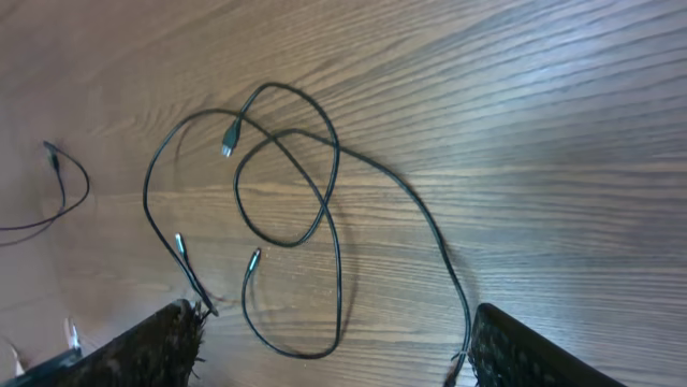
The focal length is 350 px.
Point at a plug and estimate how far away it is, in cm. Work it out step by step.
Position in the image: (230, 141)
Endpoints: (225, 155), (238, 117)
Size in the image = √((238 - 225)² + (155 - 117)²) = 40 px
Physical size ≈ 5.2 cm
Distance from the camera = focal length × physical size / size in the image = 350 × 5.2 / 40 = 45.5 cm
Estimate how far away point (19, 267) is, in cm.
78.3
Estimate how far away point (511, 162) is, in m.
0.283
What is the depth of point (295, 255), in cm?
42.4
